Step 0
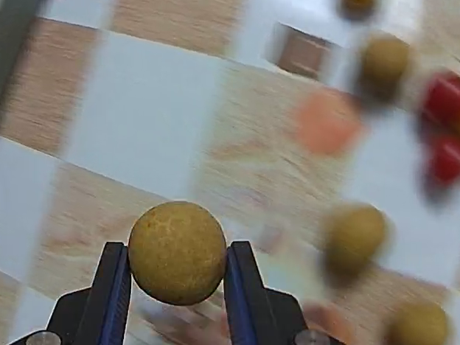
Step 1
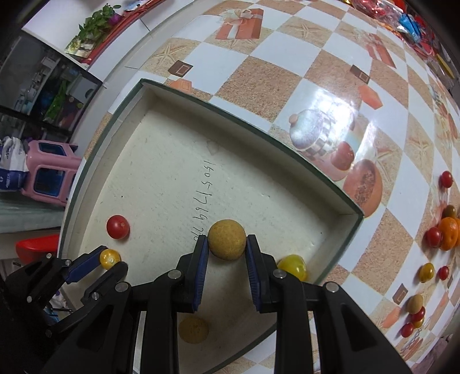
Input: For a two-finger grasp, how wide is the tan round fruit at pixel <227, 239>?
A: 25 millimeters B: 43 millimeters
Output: A
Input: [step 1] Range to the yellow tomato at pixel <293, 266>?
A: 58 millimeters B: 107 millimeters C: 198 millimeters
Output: B
